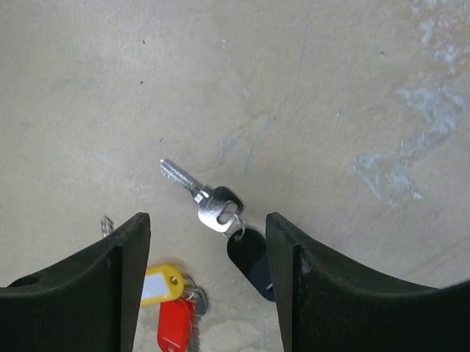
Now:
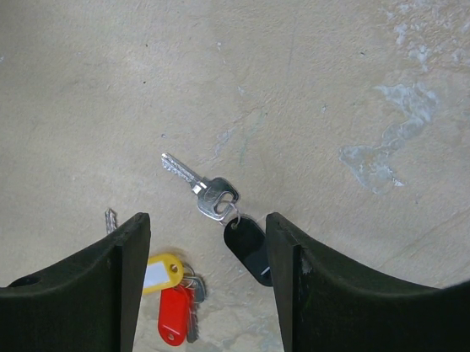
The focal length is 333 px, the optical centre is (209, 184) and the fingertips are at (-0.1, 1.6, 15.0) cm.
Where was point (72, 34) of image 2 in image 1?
[62, 28]
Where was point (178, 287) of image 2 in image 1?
[178, 300]
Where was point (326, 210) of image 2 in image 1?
[338, 223]
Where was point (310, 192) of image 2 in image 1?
[321, 203]
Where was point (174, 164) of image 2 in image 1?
[174, 171]
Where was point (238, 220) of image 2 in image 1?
[243, 232]
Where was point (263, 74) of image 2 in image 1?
[272, 75]
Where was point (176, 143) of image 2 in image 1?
[177, 149]
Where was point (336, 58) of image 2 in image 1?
[353, 58]
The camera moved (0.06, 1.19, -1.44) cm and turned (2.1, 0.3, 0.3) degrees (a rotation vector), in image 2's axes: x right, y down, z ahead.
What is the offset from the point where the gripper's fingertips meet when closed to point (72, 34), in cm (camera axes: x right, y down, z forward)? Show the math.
Same point in image 1: (62, 28)
Lens distortion: small
Corrected for the turn = (62, 28) rotated by (-2.1, -0.3, -0.3) degrees = (62, 43)
Disparity in x = 62 − 72 = -10 px
Pixels from centre = 62 − 209 = -147 px
Depth = (focal length × move right − pixels from centre × move ahead) ÷ disparity = (333 × 0.06 − (-147) × (-1.44)) ÷ (-10) = (19.98 − 211.68) ÷ (-10) = -191.7 ÷ (-10) = 19.2 cm
Right of the camera ≈ -8.1 cm
Down from the camera ≈ -8.8 cm
From the fingertips = (right, down, depth) − fingertips = (-8.1, -8.8, 19.2) − (-0.1, 1.6, 15.0) = (-8.0, -10.4, 4.2) cm
Between the fingers? no
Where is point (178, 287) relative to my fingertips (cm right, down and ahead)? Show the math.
Same point in image 1: (178, 300)
Lens distortion: small
Corrected for the turn = (178, 300) rotated by (-2.1, -0.3, -0.3) degrees = (176, 314)
Disparity in y = 314 − 287 = 27 px
Pixels from centre = 314 − 184 = 130 px
Depth = (focal length × move down − pixels from centre × move ahead) ÷ disparity = (333 × 1.19 − 130 × (-1.44)) ÷ 27 = (396.27 − (-187.2)) ÷ 27 = 583.47 ÷ 27 = 21.6 cm
Right of the camera = (x − centre x) × depth ÷ focal length = (178 − 209) × 21.6 ÷ 333 = -2.0 cm
Down from the camera = (y − centre y) × depth ÷ focal length = (287 − 184) × 21.6 ÷ 333 = 6.7 cm
From the fingertips = (right, down, depth) − fingertips = (-2.0, 6.7, 21.6) − (-0.1, 1.6, 15.0) = (-1.9, 5.1, 6.6) cm
Between the fingers? no
